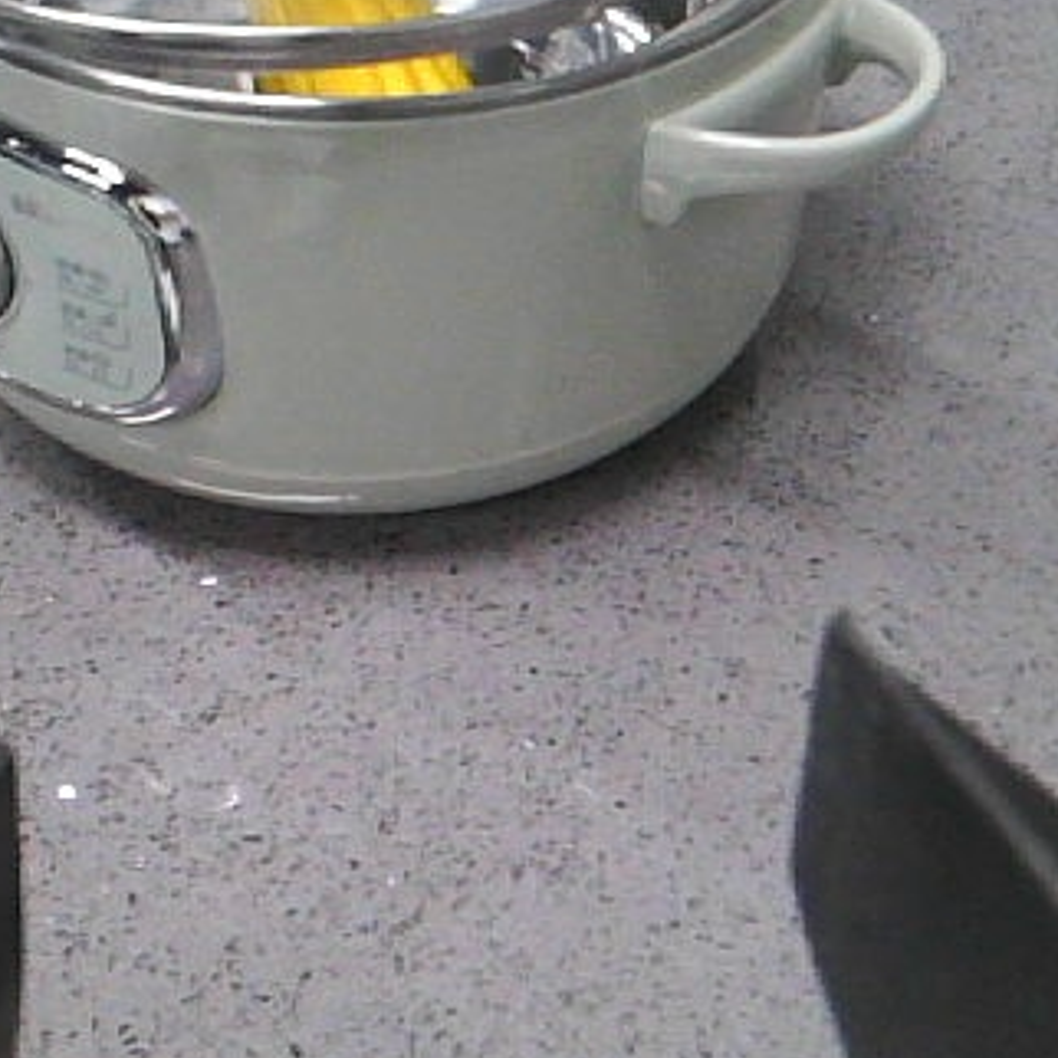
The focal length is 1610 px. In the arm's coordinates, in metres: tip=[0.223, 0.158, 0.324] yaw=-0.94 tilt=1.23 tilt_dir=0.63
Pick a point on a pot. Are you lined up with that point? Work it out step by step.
Pot: pixel (412, 313)
Where the gripper would land, going straight down: below the image
Error right in the image ~ 0.004 m
Error up in the image ~ 0.193 m
Image right, in the arm's axes = (cos(yaw), sin(yaw)) = (cos(-0.94), sin(-0.94)) = (0.590, -0.808)
Image up, in the arm's axes = (-sin(yaw), cos(yaw)) = (0.808, 0.590)
Move = error right * image right + error up * image up = 0.004 * (0.590, -0.808) + 0.193 * (0.808, 0.590) = (0.158, 0.111) m
Goal = tip + move = (0.223, 0.158) + (0.158, 0.111) = (0.381, 0.269) m
Length of the move = sqrt(0.158**2 + 0.111**2) = 0.193 m
Lined up (within 0.02 m)? 0.193 >= 0.02, so no
